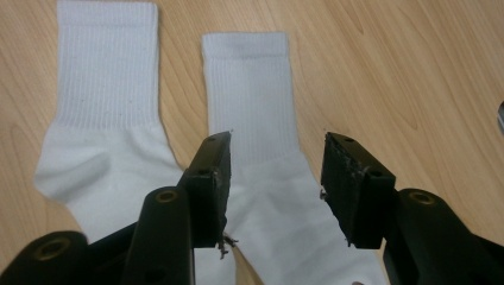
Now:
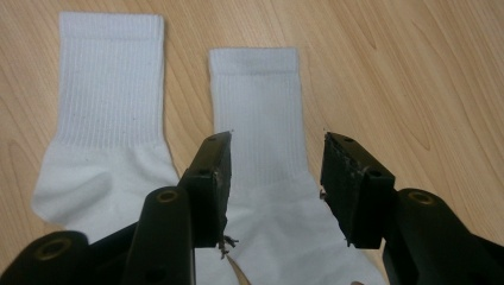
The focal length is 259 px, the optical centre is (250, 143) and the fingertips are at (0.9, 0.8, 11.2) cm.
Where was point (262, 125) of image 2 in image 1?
[254, 106]
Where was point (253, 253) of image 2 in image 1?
[247, 229]
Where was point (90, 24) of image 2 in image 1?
[87, 11]
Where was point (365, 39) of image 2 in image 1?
[352, 24]
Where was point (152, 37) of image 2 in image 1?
[147, 23]
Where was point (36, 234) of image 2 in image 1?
[38, 213]
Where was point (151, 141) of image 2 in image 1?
[147, 123]
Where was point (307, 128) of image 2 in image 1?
[297, 109]
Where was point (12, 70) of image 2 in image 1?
[12, 57]
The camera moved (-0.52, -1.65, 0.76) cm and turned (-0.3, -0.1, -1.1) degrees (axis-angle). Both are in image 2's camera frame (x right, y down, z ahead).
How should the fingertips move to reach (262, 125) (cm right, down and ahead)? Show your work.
Same point in image 1: (254, 106)
Lens distortion: small
Corrected for the turn = (254, 106) rotated by (0.3, 0.1, 1.1) degrees = (255, 105)
Disparity in y = 105 - 125 = -20 px
Pixels from centre = 105 - 143 = -38 px
Depth = (focal length · move down - pixels from centre · move ahead) / disparity = (259 · (-1.65) - (-38) · 0.76) / (-20) = (-427.35 - (-28.88)) / (-20) = -398.47 / (-20) = 19.9 cm
Right of the camera = (x - centre x) · depth / focal length = (262 - 250) · 19.9 / 259 = 0.9 cm
Down from the camera = (y - centre y) · depth / focal length = (125 - 143) · 19.9 / 259 = -1.4 cm
From the fingertips = (right, down, depth) - fingertips = (0.9, -1.4, 19.9) - (0.9, 0.8, 11.2) = (0.0, -2.2, 8.7) cm
Between the fingers? no
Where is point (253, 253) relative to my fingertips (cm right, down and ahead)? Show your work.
Same point in image 1: (247, 229)
Lens distortion: small
Corrected for the turn = (247, 229) rotated by (0.3, 0.1, 1.1) degrees = (246, 227)
Disparity in y = 227 - 253 = -26 px
Pixels from centre = 227 - 143 = 84 px
Depth = (focal length · move down - pixels from centre · move ahead) / disparity = (259 · (-1.65) - 84 · 0.76) / (-26) = (-427.35 - 63.84) / (-26) = -491.19 / (-26) = 18.9 cm
Right of the camera = (x - centre x) · depth / focal length = (253 - 250) · 18.9 / 259 = 0.2 cm
Down from the camera = (y - centre y) · depth / focal length = (253 - 143) · 18.9 / 259 = 8.0 cm
From the fingertips = (right, down, depth) - fingertips = (0.2, 8.0, 18.9) - (0.9, 0.8, 11.2) = (-0.7, 7.2, 7.7) cm
Between the fingers? no
